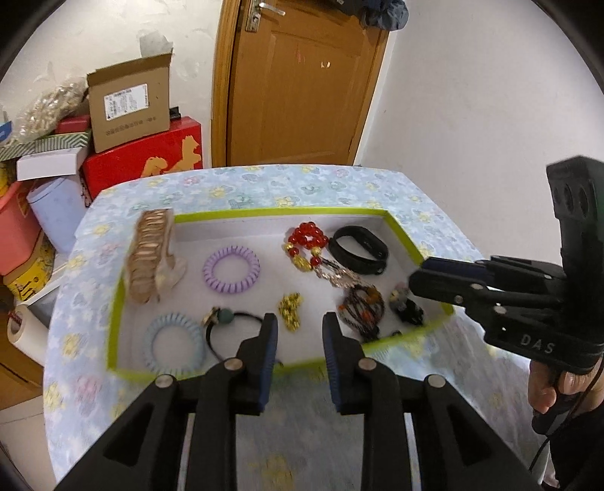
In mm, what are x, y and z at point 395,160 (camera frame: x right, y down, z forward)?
(587, -602, 1238)

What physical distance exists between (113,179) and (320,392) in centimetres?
74.6

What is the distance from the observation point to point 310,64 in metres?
0.74

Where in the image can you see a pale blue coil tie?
(174, 345)

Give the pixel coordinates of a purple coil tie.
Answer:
(230,269)

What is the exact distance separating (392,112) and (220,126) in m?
0.99

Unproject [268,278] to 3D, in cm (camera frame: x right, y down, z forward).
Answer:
(-2.7, 1.8, 21.1)

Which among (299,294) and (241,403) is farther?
(299,294)

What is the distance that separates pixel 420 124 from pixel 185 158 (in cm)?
117.0

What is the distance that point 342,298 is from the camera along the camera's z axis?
0.21 m

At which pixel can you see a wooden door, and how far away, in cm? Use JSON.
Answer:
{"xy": [302, 87], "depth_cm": 81.6}

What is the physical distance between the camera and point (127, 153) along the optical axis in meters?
0.48

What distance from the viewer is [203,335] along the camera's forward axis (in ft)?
0.52

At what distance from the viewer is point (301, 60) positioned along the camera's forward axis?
0.71 m

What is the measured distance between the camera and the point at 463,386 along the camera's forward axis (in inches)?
6.14

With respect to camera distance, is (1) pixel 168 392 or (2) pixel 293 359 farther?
(2) pixel 293 359

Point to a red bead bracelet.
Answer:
[305,241]

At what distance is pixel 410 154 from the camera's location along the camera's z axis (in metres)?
1.13

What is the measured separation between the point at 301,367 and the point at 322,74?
3.764 ft

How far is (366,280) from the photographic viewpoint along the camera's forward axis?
0.23 meters

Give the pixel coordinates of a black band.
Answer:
(358, 252)

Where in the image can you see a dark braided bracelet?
(361, 311)

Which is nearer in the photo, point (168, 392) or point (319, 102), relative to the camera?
point (168, 392)
